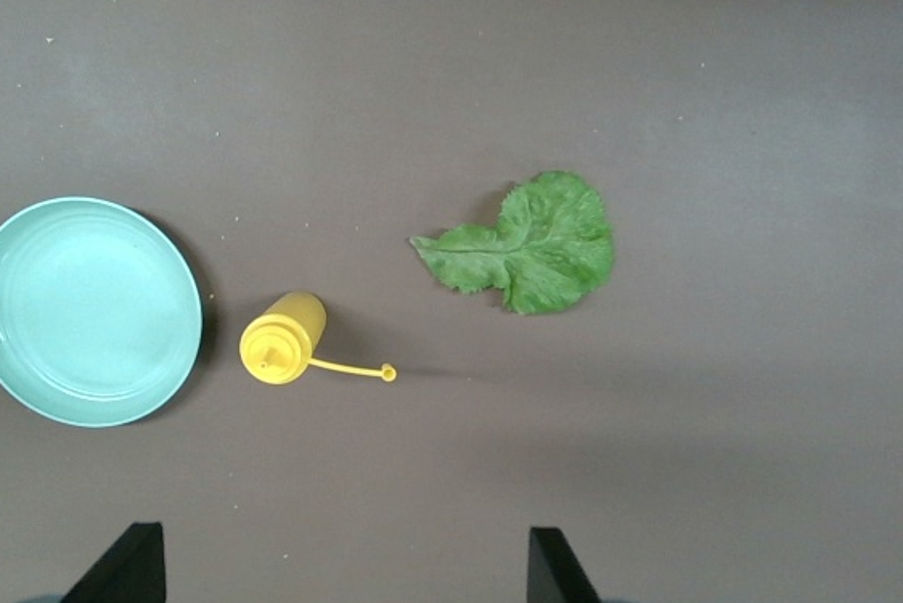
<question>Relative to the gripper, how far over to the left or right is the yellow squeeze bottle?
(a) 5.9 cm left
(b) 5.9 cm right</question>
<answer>a</answer>
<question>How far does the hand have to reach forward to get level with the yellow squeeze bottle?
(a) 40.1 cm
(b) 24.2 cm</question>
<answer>b</answer>
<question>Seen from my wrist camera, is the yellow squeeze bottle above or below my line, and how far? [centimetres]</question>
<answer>1.5 cm up.</answer>
